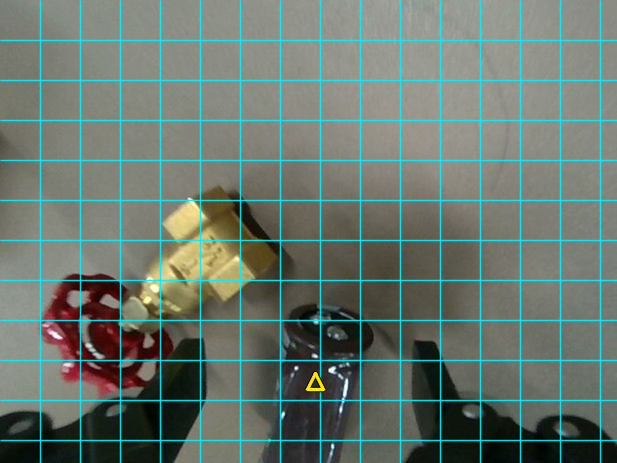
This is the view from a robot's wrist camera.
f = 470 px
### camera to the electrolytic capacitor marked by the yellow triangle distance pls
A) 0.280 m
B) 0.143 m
B

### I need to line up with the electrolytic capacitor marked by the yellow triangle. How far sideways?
0.004 m right.

